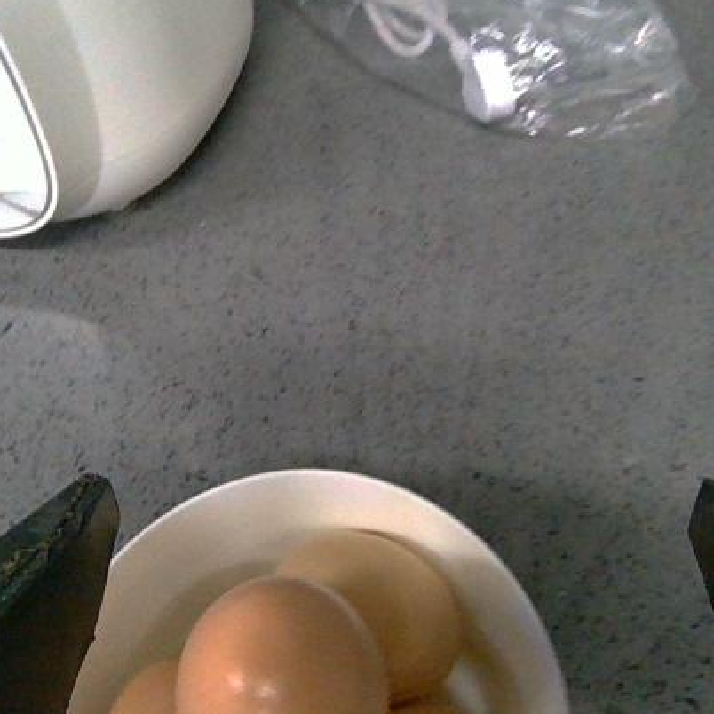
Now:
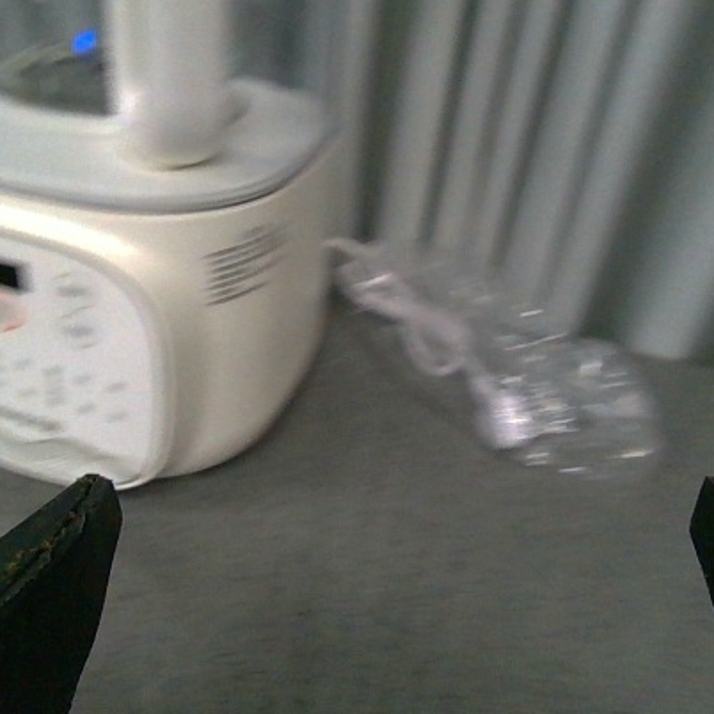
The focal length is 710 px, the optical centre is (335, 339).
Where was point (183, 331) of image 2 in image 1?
[17, 4]
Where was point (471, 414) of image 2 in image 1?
[453, 90]
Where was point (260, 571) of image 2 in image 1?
[210, 295]
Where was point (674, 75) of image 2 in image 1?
out of view
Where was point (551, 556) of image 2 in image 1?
[552, 229]
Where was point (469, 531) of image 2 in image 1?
[454, 217]
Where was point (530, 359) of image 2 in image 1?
[515, 2]
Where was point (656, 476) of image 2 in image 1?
[685, 123]
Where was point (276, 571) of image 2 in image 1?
[228, 292]
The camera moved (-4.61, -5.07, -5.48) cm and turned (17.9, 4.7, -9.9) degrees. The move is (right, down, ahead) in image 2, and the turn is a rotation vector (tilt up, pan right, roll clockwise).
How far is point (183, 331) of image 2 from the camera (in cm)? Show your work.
Same point in image 1: (17, 4)
Lens distortion: small
Corrected for the turn = (17, 4) rotated by (-17.9, -4.7, 9.9) degrees = (22, 190)
Disparity in x = 22 - 183 = -161 px
Pixels from centre = 22 - 335 = -313 px
Depth = (focal length * move right - pixels from centre * move ahead) / disparity = (710 * (-4.61) - (-313) * (-5.48)) / (-161) = (-3273.1 - 1715.24) / (-161) = -4988.34 / (-161) = 31.0 cm
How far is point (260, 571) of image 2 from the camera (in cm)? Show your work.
Same point in image 1: (210, 295)
Lens distortion: small
Corrected for the turn = (210, 295) rotated by (-17.9, -4.7, 9.9) degrees = (135, 493)
Disparity in x = 135 - 260 = -125 px
Pixels from centre = 135 - 335 = -200 px
Depth = (focal length * move right - pixels from centre * move ahead) / disparity = (710 * (-4.61) - (-200) * (-5.48)) / (-125) = (-3273.1 - 1096) / (-125) = -4369.1 / (-125) = 35.0 cm
